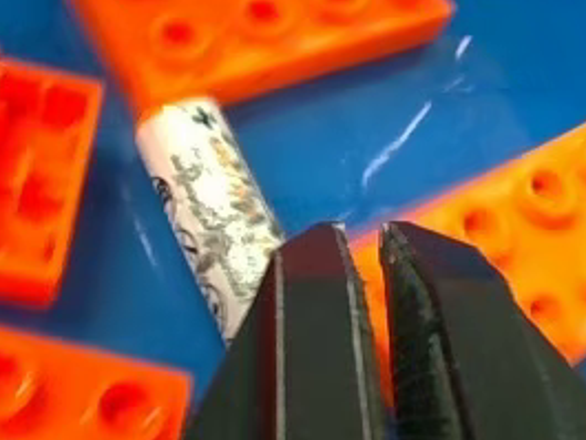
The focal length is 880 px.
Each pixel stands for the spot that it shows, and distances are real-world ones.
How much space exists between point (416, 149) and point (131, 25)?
56 millimetres

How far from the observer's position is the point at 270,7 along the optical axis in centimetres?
15.4

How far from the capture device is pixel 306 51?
0.154m

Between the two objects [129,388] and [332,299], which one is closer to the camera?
[332,299]

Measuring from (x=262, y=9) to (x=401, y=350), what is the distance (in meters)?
0.086

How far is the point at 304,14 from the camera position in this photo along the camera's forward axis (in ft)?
0.518

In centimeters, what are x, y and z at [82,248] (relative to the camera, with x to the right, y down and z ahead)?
(-3.2, 0.4, 13.1)

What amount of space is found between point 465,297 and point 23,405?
2.30 inches

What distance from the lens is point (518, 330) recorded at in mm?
77

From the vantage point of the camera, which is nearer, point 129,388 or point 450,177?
point 129,388

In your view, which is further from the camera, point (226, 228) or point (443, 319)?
point (226, 228)

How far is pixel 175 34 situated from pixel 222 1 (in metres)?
0.012

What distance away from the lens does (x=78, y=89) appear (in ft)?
0.424

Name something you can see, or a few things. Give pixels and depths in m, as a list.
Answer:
- battery [206, 197]: 0.131 m

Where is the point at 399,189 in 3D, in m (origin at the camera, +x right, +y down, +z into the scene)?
(0.018, -0.006, 0.156)

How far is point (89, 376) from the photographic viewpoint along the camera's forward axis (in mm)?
113

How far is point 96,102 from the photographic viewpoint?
5.12 inches

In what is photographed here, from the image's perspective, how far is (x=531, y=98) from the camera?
7.00 inches
